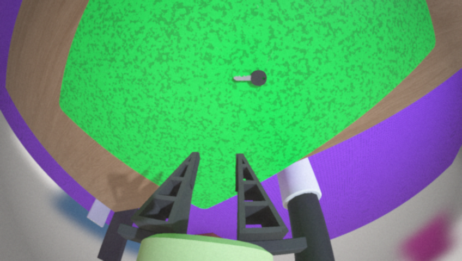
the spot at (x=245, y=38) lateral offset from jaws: Right: 1 inch
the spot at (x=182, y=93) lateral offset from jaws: Left: 2 inches
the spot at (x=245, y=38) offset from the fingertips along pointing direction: 5 inches
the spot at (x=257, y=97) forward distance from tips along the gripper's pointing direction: 5 inches
